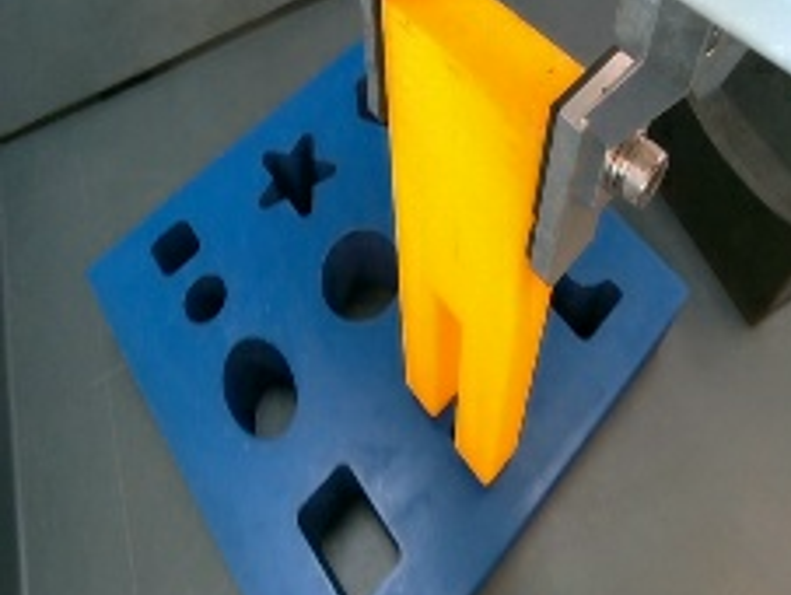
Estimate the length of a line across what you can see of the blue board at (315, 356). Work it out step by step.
Actual size: about 23.9 cm
Edge pixels: (140, 225), (529, 517)
Size in the image = sqrt((529 - 140)^2 + (517 - 225)^2) = 486 px
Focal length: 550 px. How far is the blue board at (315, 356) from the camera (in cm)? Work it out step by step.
Distance = focal length * actual size / size in the image = 550 * 23.9 / 486 = 27.0 cm
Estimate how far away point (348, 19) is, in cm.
43.8
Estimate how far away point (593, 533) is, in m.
0.282
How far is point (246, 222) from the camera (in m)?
0.304
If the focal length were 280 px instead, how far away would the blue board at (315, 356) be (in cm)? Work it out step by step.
Distance = focal length * actual size / size in the image = 280 * 23.9 / 486 = 13.8 cm
